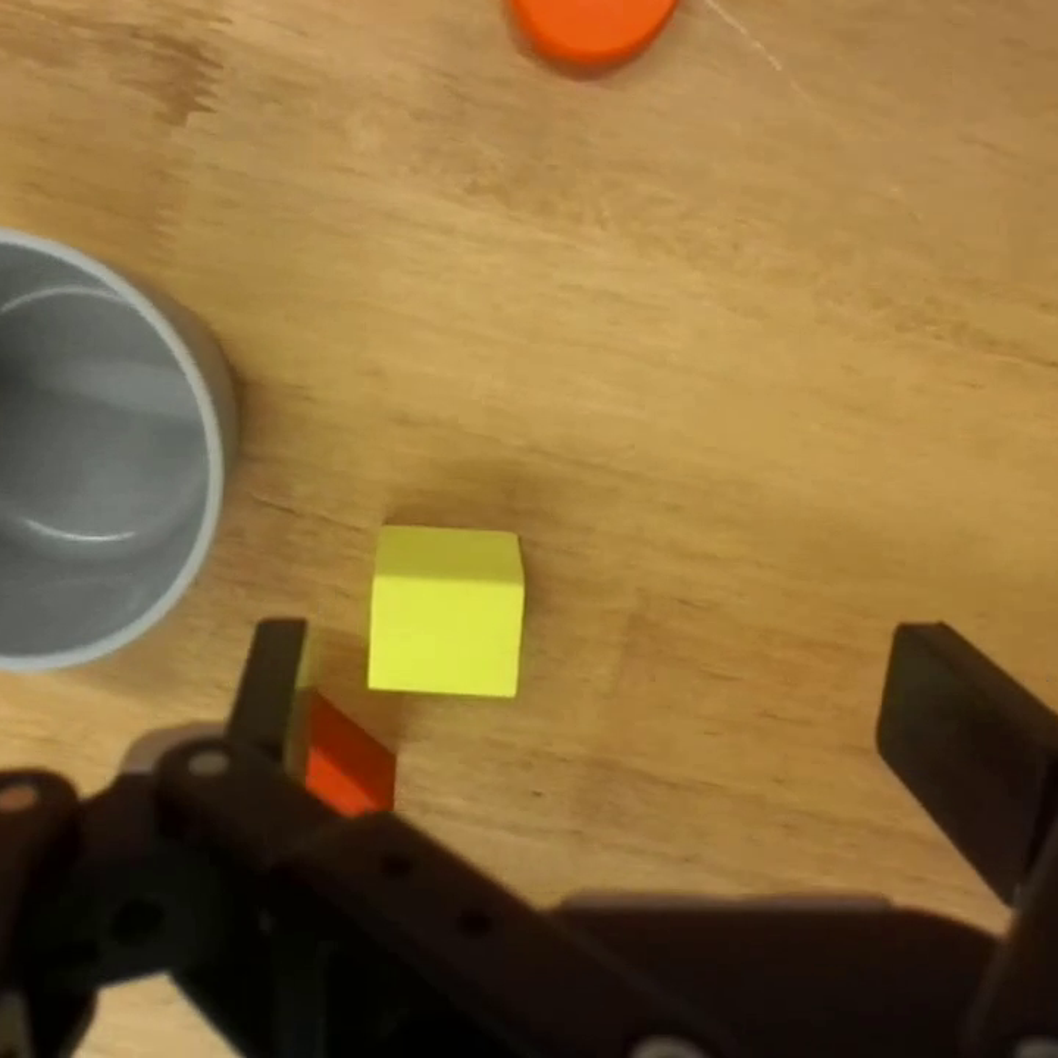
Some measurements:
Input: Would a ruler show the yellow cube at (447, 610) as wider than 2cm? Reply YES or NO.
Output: YES
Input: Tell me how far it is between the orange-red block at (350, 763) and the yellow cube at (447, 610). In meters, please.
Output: I get 0.048m.
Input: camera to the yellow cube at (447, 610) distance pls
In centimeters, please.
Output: I'd estimate 23.9cm.
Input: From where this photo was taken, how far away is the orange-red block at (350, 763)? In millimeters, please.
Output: I'd estimate 258mm.
